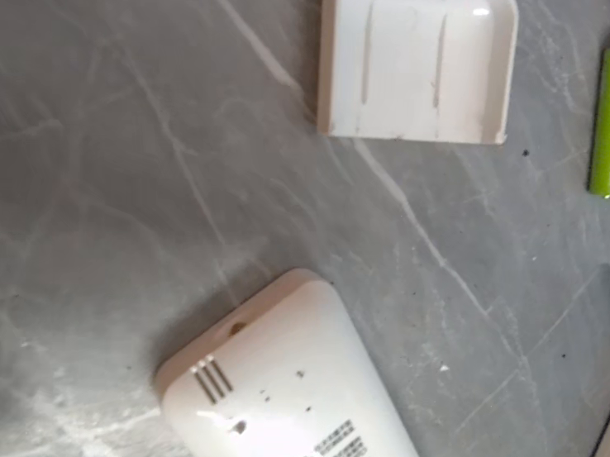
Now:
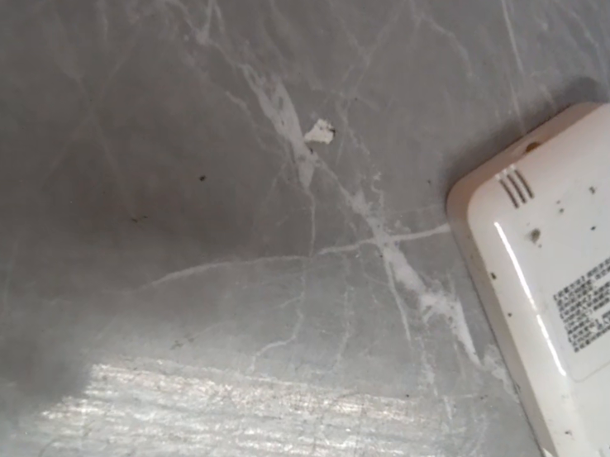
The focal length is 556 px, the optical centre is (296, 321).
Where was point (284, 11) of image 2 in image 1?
out of view
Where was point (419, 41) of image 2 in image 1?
[89, 227]
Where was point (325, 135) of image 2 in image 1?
out of view
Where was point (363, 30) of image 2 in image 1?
[11, 222]
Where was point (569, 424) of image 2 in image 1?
out of view
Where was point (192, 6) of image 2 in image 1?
out of view
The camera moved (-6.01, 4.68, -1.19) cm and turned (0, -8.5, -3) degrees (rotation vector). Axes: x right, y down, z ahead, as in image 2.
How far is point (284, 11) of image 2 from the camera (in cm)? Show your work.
Match in image 1: out of view, so can't triangulate
Estimated depth: about 13.7 cm
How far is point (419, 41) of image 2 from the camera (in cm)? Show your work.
Match in image 1: (89, 227)
Lens distortion: small, but non-square pixels can throw off triangulation
Estimated depth: about 14.7 cm
